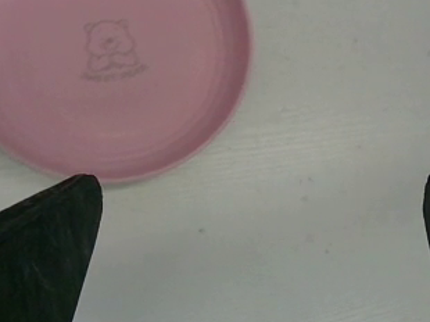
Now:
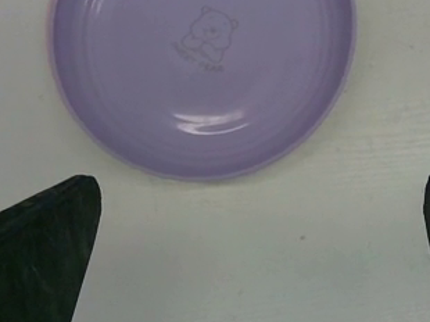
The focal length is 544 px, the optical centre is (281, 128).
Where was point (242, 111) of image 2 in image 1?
[144, 116]
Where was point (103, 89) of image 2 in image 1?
[1, 97]
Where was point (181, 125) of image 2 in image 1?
[85, 131]
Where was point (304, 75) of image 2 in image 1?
[201, 83]
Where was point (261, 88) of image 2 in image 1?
[162, 94]
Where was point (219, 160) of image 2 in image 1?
[128, 162]
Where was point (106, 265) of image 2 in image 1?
hidden
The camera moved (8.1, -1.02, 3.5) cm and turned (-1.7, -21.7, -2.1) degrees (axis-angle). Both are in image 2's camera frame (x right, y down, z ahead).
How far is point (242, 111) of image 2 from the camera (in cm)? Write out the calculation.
Match in image 1: (144, 116)
Lens distortion: small
With the camera's turn undone = (144, 116) rotated by (1.7, 21.7, 2.1) degrees = (354, 99)
Shift in x = 354 - 242 = 112 px
Pixels from centre = 354 - 281 = 73 px
Depth = (focal length * move right - pixels from centre * move ahead) / shift = (544 * 8.1 - 73 * 3.5) / 112 = (4406.4 - 255.5) / 112 = 4150.9 / 112 = 37.1 cm
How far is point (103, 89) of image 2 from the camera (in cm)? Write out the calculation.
Match in image 1: (1, 97)
Lens distortion: small
With the camera's turn undone = (1, 97) rotated by (1.7, 21.7, 2.1) degrees = (229, 79)
Shift in x = 229 - 103 = 126 px
Pixels from centre = 229 - 281 = -52 px
Depth = (focal length * move right - pixels from centre * move ahead) / shift = (544 * 8.1 - (-52) * 3.5) / 126 = (4406.4 - (-182)) / 126 = 4588.4 / 126 = 36.4 cm
